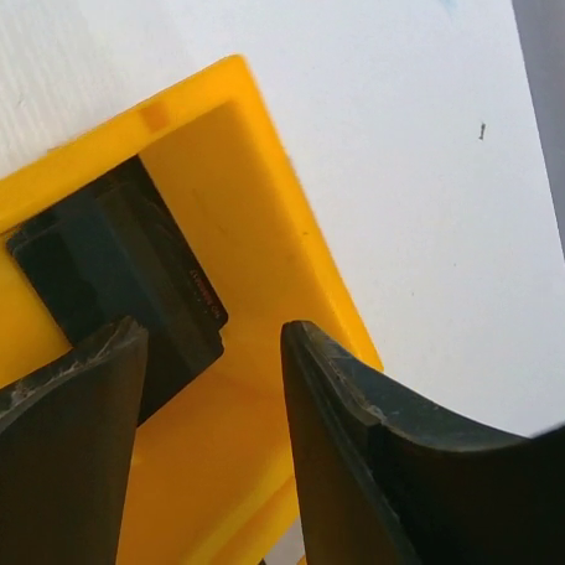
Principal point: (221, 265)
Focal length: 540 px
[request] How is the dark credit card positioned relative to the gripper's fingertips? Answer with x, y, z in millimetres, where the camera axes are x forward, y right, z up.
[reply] (55, -40, 24)
